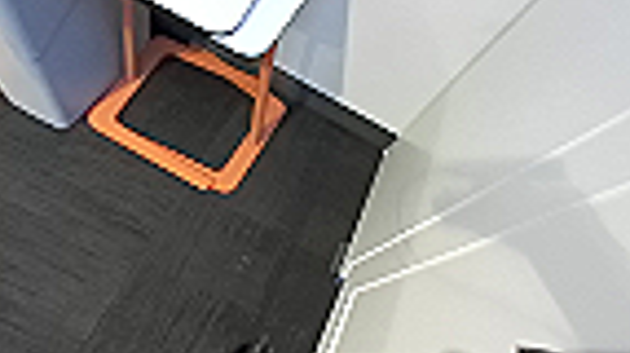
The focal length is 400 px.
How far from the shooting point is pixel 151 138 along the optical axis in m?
1.196

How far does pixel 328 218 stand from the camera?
1.318 metres

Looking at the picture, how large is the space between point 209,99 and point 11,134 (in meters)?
0.558

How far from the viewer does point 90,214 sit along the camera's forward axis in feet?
3.513

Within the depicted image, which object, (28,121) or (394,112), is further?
(394,112)

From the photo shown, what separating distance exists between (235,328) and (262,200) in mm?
391

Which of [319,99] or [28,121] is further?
[319,99]

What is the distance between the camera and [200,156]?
4.006ft

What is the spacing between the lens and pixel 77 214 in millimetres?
1060

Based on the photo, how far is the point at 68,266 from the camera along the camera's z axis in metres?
1.001

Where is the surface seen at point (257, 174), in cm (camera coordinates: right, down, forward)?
(-18.7, -0.7, 129.3)

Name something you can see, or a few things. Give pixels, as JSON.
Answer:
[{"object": "wardrobe door", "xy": [530, 191]}]

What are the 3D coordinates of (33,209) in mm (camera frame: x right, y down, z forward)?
(-738, 87, 1029)

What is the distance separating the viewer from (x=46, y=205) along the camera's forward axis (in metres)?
1.043

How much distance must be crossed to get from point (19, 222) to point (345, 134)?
3.399 ft

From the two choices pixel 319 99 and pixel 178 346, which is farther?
pixel 319 99

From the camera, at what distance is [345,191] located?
1.383 meters

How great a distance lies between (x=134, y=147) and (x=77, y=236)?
291 millimetres
